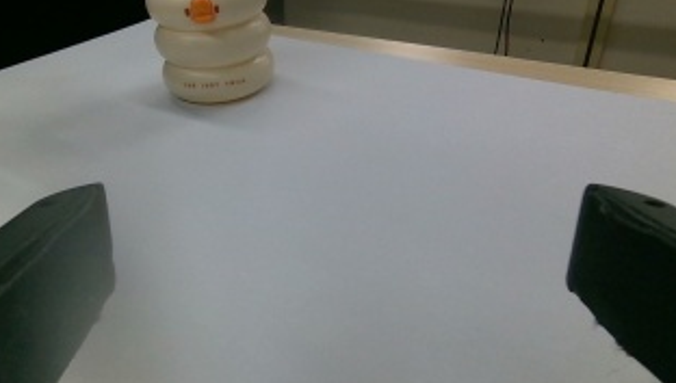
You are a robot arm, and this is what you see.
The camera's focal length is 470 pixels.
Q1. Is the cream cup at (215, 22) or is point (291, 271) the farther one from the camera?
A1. cream cup at (215, 22)

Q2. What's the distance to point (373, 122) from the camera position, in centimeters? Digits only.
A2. 36.3

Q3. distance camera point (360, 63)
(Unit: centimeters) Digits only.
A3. 46.3

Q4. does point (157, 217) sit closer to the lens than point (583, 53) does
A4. Yes

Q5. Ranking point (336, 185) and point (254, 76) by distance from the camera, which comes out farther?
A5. point (254, 76)

